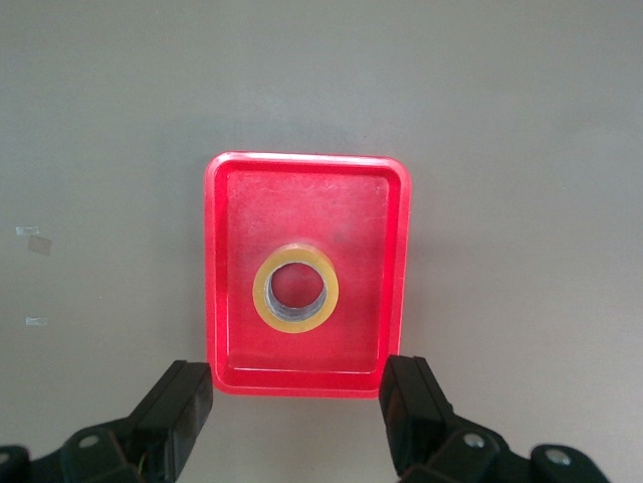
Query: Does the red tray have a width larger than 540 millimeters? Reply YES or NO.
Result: NO.
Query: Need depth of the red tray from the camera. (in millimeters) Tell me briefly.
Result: Approximately 531 millimeters.
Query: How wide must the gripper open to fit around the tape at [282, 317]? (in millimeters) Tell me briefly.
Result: Around 108 millimeters, I'd say.
